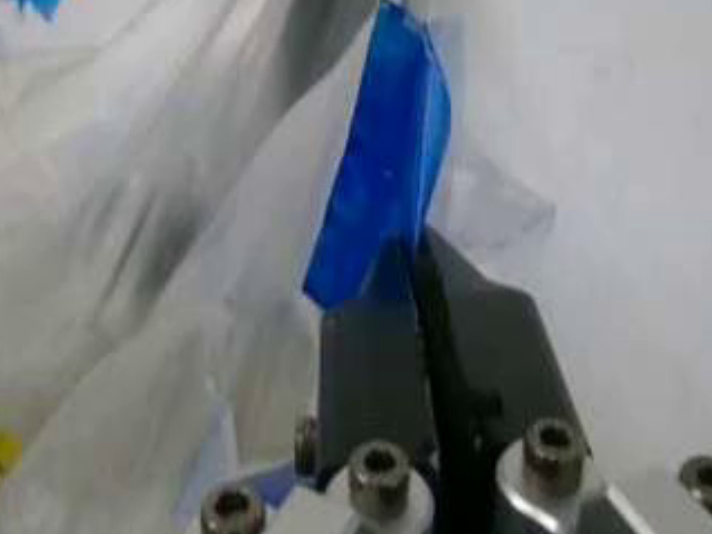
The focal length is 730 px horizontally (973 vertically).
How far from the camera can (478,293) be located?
0.384 feet

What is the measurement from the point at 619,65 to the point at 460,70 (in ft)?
0.242

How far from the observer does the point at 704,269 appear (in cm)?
33.3

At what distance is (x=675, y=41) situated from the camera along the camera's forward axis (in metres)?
0.327

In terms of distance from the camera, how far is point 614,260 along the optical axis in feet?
1.132

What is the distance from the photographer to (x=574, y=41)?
1.121 ft

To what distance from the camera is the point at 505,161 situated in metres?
0.358

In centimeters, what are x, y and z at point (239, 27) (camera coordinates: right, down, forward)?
(-5.9, -9.1, 37.0)

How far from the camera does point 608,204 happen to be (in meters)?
0.344

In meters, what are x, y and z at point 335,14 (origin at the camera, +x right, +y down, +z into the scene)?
(-0.010, -0.091, 0.351)

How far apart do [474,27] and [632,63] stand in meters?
0.075

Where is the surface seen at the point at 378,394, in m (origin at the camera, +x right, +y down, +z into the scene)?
(0.003, 0.013, 0.099)

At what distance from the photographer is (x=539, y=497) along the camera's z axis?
0.084 metres

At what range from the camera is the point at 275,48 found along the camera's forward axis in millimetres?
367
